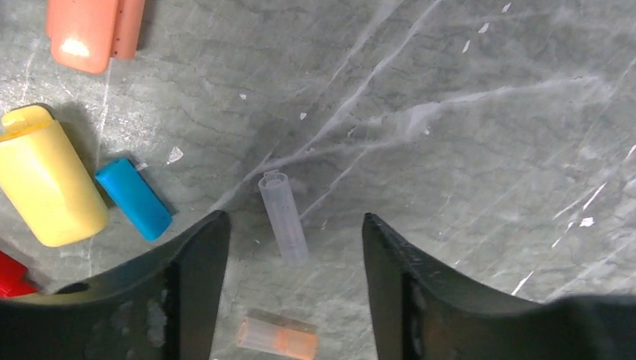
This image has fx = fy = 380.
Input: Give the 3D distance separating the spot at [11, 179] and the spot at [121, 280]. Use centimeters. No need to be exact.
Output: roughly 6 centimeters
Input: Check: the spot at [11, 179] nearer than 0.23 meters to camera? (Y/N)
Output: Y.
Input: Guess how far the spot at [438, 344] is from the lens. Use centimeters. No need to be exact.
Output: About 6 centimeters.
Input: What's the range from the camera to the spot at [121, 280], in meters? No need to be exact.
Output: It's 0.08 meters away.
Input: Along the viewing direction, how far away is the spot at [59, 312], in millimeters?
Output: 48 millimeters, roughly.
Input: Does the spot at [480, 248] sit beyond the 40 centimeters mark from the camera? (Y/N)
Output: N.
